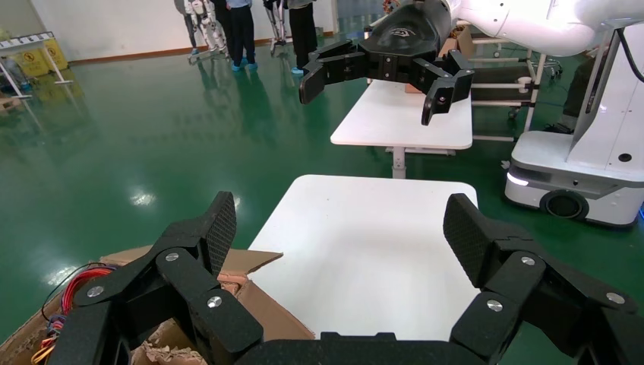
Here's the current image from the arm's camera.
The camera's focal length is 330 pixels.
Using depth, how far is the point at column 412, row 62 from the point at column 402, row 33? 5.5 cm
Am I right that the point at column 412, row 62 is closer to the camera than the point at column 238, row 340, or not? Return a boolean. False
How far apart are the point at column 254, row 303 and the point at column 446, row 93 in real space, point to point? 38.1 cm
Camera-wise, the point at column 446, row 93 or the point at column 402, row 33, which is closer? The point at column 446, row 93
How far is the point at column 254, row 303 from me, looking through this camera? 48.4 cm
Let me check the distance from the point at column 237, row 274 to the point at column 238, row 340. 44.7 cm
